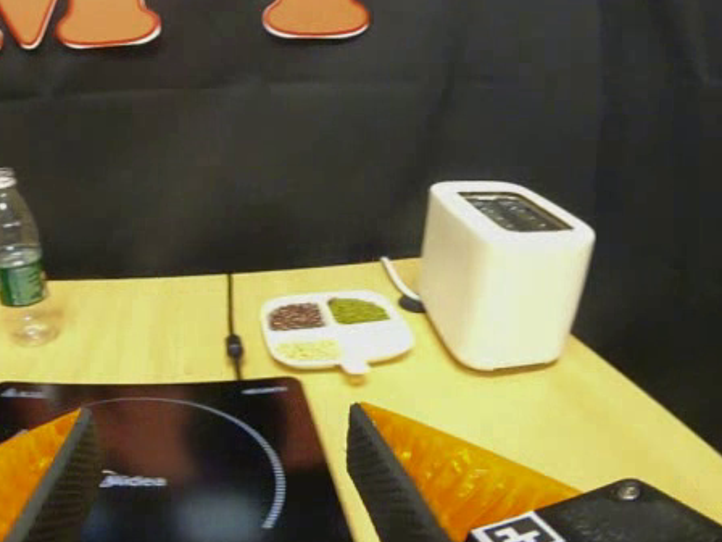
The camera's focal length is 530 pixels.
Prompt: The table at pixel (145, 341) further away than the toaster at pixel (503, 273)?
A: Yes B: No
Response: A

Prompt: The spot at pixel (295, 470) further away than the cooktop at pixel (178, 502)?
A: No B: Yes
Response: B

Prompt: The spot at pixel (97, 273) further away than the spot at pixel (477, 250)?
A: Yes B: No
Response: A

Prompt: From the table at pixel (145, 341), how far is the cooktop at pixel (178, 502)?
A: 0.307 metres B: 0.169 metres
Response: A

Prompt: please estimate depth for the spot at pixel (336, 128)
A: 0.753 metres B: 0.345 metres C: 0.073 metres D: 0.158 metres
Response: A

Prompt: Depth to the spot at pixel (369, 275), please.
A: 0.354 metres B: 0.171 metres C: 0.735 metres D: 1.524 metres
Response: C

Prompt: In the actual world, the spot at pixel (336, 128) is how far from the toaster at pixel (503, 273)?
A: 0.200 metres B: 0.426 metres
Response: B

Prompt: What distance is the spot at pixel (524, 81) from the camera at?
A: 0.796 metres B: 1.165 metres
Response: A

